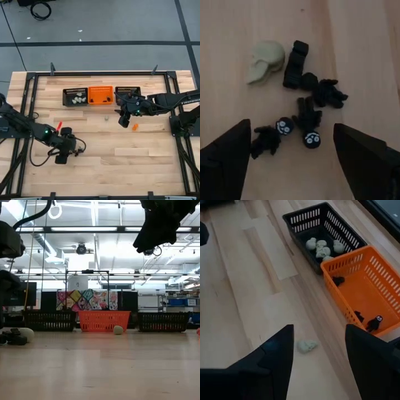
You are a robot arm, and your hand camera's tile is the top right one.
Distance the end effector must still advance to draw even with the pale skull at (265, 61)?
The pale skull at (265, 61): 2.6 centimetres.

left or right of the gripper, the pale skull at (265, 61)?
Looks like left.

